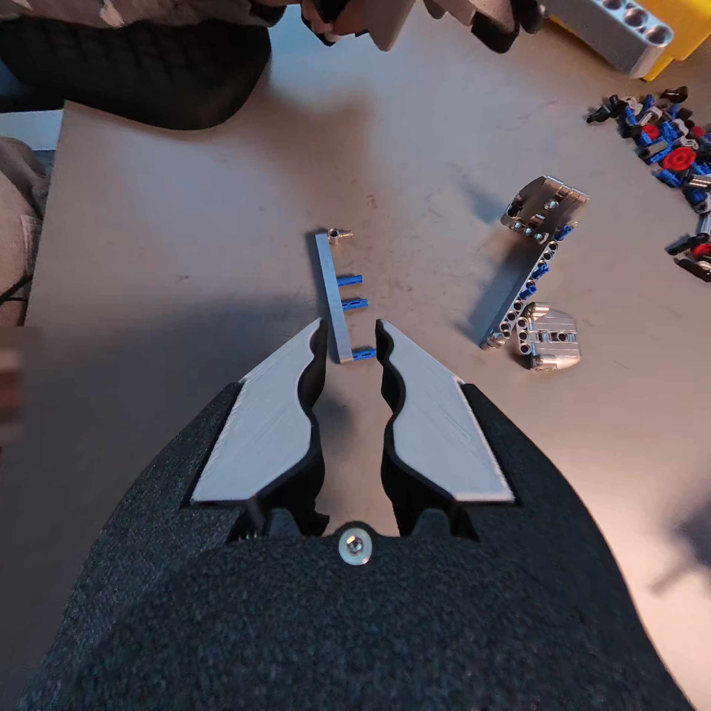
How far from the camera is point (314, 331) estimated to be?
12.3 centimetres

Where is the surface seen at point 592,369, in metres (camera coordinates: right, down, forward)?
(0.146, 0.009, 0.183)

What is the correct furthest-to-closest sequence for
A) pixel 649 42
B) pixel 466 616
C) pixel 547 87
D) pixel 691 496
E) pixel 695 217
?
pixel 547 87 > pixel 695 217 > pixel 691 496 > pixel 649 42 > pixel 466 616

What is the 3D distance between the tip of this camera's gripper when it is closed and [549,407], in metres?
0.126

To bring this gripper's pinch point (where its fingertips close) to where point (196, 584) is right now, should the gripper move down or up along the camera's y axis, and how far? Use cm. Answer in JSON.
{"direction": "down", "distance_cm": 5.1}

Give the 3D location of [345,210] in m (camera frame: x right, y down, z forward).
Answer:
(-0.007, -0.098, 0.203)

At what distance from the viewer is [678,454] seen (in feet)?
0.568

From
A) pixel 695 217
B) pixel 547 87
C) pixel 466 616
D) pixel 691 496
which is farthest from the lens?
pixel 547 87

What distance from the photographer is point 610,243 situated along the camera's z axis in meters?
0.204

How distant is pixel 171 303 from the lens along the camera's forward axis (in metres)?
0.183

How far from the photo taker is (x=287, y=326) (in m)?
0.183

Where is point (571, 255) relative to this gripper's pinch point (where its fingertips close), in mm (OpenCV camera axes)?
(145, -53, 48)

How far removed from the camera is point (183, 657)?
40 millimetres

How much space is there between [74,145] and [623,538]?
420 millimetres

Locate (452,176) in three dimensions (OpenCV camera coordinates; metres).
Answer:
(0.069, -0.127, 0.212)

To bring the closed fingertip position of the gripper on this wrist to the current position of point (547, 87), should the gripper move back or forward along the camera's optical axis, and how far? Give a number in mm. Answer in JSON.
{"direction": "forward", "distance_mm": 82}

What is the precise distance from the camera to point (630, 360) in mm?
186

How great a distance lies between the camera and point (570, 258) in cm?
20.1

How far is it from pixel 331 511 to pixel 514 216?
20.8 cm

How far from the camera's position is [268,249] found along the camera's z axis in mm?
194

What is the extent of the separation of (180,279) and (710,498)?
335 mm

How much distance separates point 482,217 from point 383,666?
0.230m

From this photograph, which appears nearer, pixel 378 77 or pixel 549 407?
pixel 549 407

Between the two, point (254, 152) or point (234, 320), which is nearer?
point (234, 320)

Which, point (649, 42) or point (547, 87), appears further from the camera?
point (547, 87)

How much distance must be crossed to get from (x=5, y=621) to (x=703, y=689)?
34.0cm

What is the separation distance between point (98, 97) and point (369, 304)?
0.234 m
